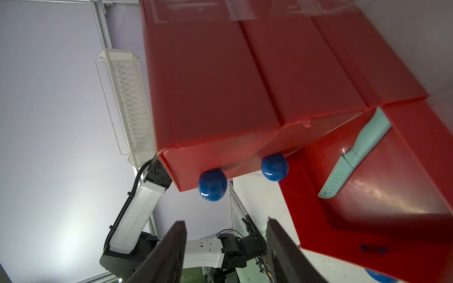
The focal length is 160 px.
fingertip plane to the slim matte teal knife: 91 mm.
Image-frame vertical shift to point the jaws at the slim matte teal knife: Up.
